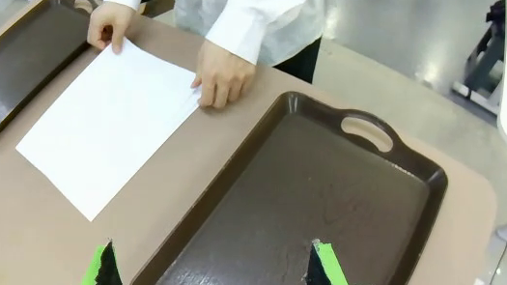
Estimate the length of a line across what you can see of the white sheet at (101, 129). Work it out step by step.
Actual size ≈ 31.0 cm
Opposite edges: (52, 183), (165, 61)
Size in the image = √((165 − 52)² + (183 − 61)²) = 166 px
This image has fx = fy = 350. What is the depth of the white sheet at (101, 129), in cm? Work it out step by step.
Depth = focal length × actual size ÷ size in the image = 350 × 31.0 ÷ 166 = 65.4 cm
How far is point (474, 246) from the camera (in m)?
0.347
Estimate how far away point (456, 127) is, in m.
1.288
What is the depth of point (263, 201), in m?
0.469
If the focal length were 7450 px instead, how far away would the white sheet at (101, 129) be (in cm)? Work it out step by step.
Depth = focal length × actual size ÷ size in the image = 7450 × 31.0 ÷ 166 = 1391.3 cm
